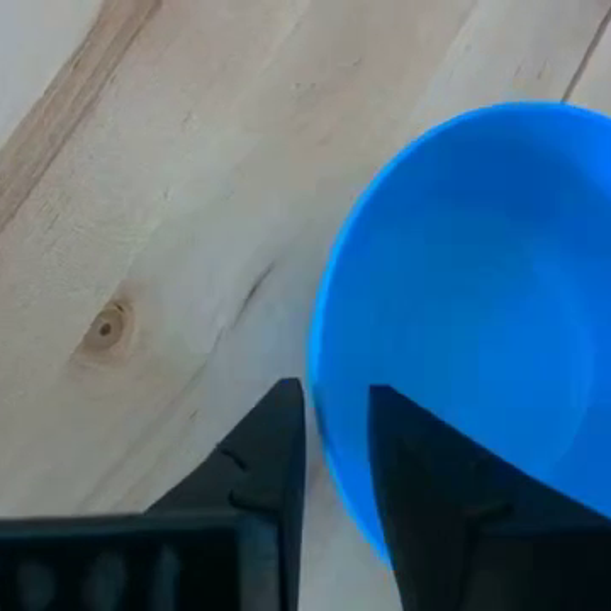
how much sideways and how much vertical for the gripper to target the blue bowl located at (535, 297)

right by 2.4 inches, up by 0.1 inches

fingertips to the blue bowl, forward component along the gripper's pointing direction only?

about 2.3 inches

